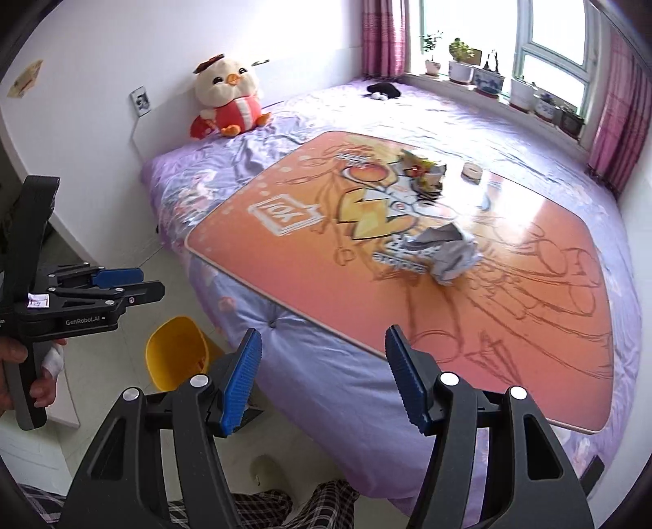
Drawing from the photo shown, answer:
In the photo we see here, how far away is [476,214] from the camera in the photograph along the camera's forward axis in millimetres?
283

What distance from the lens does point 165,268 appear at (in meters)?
1.266

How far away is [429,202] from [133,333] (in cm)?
144.1

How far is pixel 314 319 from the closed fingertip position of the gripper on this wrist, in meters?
0.082

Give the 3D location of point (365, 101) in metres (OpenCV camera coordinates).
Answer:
(0.249, -1.046, 1.310)

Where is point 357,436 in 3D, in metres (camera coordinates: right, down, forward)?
(0.050, 0.268, 0.333)

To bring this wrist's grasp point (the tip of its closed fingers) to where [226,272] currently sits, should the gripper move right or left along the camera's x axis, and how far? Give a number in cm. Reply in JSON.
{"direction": "left", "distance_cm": 10.6}

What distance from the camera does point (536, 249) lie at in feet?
0.784

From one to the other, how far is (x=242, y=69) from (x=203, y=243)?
1.134 meters

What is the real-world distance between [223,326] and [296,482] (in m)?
0.633

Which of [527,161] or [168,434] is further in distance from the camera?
[527,161]

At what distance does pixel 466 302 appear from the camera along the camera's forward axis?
0.675 ft

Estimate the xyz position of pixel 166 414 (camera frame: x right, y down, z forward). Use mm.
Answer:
(-53, 49, 60)

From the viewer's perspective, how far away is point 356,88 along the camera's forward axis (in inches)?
58.35

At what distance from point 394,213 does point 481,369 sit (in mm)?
200

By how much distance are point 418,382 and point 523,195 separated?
413 millimetres

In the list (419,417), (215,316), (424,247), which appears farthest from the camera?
(215,316)

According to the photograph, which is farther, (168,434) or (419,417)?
(168,434)

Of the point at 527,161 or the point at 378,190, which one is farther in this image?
the point at 527,161

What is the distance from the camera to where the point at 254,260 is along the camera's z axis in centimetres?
25.6

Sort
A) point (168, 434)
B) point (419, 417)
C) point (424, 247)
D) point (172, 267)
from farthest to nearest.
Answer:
point (172, 267)
point (168, 434)
point (424, 247)
point (419, 417)

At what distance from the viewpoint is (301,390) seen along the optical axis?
395mm

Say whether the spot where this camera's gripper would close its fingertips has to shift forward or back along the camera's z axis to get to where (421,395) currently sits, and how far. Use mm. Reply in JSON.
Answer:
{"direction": "back", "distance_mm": 57}

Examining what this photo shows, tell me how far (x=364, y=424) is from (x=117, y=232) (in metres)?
1.552

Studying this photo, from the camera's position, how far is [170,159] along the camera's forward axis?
36.54 inches

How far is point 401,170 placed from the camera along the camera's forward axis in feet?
1.162

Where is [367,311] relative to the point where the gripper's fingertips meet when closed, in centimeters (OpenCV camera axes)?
(3.4, 0.1, 8.1)
